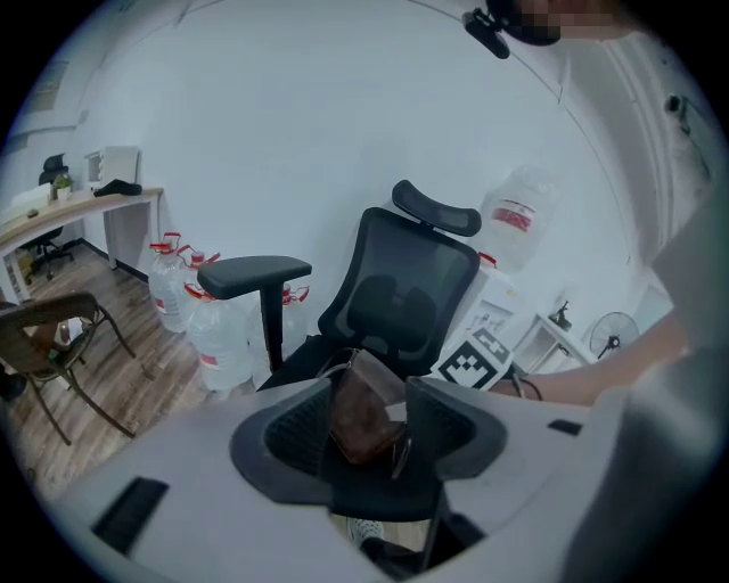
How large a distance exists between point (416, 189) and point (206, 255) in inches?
45.01

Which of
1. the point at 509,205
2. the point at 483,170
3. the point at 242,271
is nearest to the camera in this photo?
the point at 242,271

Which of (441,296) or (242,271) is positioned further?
(441,296)

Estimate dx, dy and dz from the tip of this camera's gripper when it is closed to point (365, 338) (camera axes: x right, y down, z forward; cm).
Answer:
(-0.9, 13.6, 54.9)

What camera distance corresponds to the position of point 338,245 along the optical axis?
77.0cm

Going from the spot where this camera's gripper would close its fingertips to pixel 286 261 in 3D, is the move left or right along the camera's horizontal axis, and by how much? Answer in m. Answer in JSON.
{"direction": "left", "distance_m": 0.181}

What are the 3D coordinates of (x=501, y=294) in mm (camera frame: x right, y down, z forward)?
(568, 15, 605)

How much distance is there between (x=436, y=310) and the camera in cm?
62.4

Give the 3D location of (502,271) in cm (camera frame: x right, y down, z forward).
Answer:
(61.9, -8.6, 64.9)

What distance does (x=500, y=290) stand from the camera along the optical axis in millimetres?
599

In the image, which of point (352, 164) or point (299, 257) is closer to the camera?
point (352, 164)

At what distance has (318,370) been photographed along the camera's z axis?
1.498 feet

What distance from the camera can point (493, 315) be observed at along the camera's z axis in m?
0.65

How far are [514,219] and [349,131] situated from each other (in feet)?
2.53

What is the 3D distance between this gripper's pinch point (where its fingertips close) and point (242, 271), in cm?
24.2

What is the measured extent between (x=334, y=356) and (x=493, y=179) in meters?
1.05

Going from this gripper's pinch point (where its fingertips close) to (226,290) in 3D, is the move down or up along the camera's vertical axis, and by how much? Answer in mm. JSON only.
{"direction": "up", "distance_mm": 53}

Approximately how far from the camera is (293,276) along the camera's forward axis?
330 mm

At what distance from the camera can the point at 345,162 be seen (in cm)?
61.6

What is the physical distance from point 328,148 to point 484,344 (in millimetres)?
830

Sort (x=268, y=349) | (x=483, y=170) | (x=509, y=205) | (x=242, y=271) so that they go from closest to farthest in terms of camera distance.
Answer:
(x=242, y=271)
(x=268, y=349)
(x=509, y=205)
(x=483, y=170)

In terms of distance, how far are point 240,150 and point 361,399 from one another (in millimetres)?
1053

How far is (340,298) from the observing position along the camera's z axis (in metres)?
0.62

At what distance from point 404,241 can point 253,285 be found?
580mm

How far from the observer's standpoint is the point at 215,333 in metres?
0.51

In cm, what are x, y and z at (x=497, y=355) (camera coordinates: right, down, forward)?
(15.3, 7.6, 16.4)
